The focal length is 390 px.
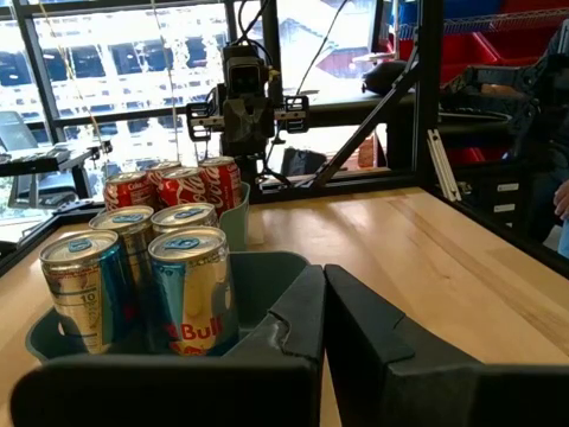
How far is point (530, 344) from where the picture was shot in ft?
1.130

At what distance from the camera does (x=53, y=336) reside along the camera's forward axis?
0.949ft

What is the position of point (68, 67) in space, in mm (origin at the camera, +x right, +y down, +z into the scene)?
(-1888, -1276, 3288)

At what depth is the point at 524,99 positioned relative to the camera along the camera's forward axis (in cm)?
81.7

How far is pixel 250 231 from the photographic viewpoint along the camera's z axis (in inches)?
26.32

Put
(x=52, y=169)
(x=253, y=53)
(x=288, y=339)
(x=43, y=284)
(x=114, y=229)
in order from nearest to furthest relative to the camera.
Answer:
(x=288, y=339)
(x=114, y=229)
(x=43, y=284)
(x=253, y=53)
(x=52, y=169)

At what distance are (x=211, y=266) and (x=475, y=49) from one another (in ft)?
8.757

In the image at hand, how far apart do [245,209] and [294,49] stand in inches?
93.98

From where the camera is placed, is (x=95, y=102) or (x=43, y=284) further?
(x=95, y=102)

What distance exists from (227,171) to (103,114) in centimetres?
325.6

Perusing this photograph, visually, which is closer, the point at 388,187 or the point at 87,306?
the point at 87,306

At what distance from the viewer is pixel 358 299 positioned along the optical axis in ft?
0.265

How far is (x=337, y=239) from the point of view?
0.602 metres

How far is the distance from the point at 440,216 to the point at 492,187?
0.292 meters

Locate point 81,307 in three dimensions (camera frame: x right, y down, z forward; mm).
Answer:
(-140, 65, 259)

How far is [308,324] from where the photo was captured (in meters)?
0.070

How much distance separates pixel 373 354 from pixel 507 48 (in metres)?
2.985

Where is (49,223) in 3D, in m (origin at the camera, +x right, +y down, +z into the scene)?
(-0.450, 0.019, 0.719)

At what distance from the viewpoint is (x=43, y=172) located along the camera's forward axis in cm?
208.7

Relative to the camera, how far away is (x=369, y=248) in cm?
55.9

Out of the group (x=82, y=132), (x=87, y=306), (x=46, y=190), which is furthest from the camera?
(x=82, y=132)

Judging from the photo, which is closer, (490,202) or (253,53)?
(253,53)

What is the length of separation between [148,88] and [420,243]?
3.352 m
